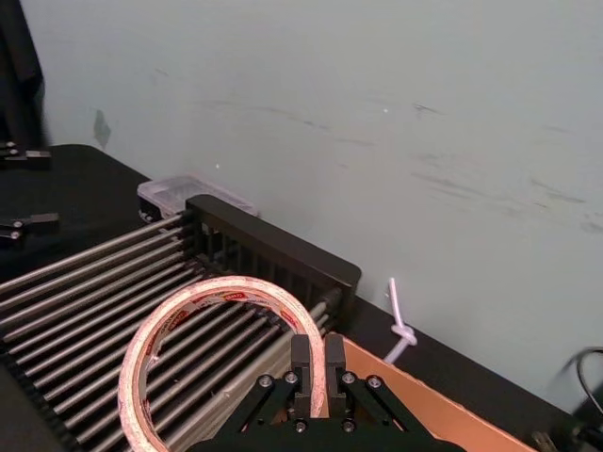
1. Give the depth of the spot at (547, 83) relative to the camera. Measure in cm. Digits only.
26.6
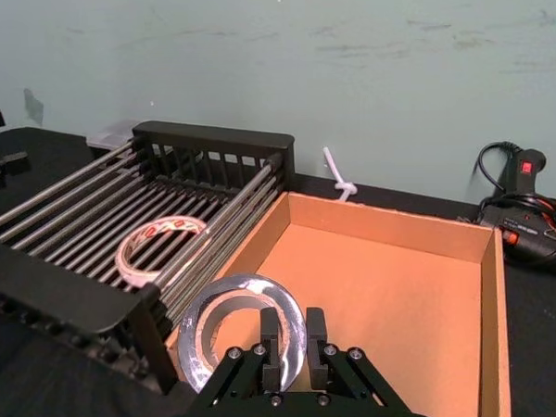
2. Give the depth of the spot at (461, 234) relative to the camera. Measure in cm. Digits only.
31.8
